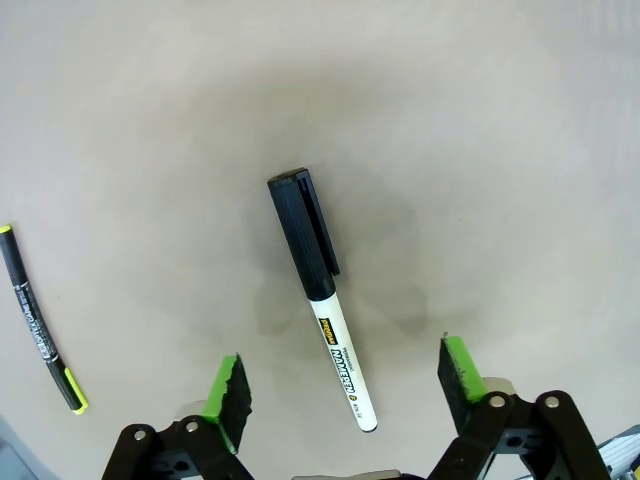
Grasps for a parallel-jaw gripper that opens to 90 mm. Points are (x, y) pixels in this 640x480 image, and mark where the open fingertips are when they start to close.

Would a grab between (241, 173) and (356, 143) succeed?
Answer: No

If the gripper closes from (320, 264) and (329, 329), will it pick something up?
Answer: No

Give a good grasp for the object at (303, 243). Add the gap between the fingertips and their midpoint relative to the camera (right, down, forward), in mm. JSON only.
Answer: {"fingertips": [[281, 321], [376, 283]], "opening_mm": 45, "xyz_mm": [4, 25, 151]}

